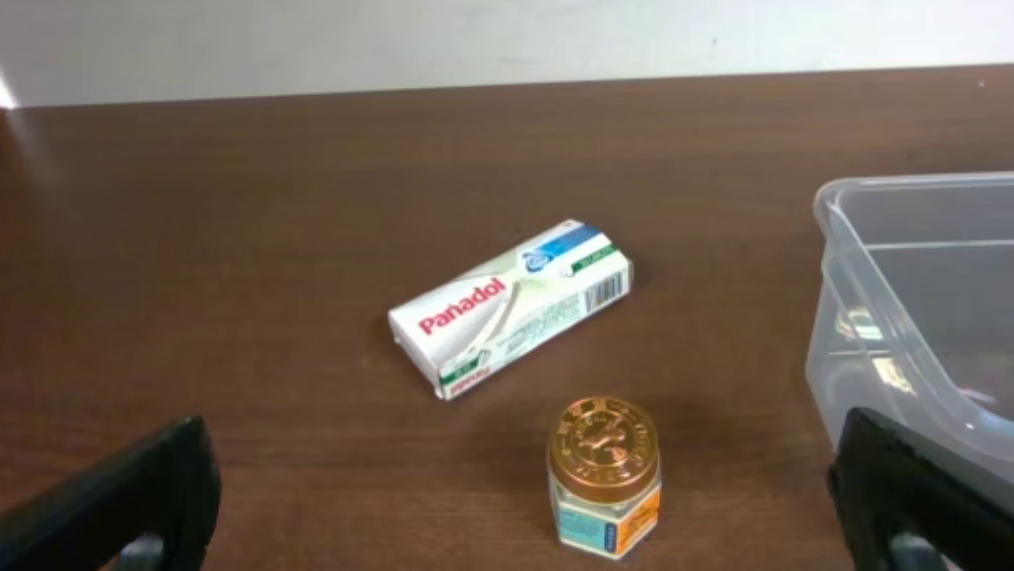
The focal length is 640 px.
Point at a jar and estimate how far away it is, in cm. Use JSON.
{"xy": [601, 444], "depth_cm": 22.4}
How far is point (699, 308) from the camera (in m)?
0.353
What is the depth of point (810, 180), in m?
0.453
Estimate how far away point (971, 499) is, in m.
0.067
